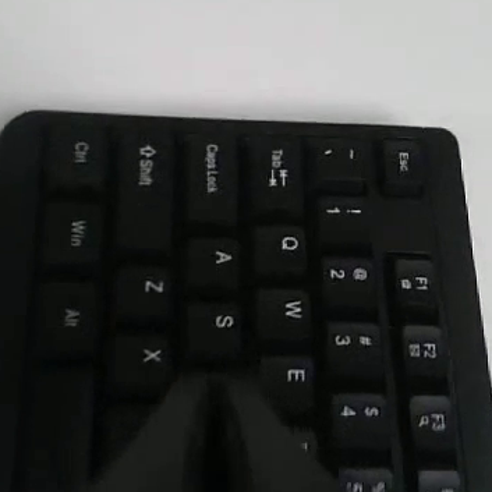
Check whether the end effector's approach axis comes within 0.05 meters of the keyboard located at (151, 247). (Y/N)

Y

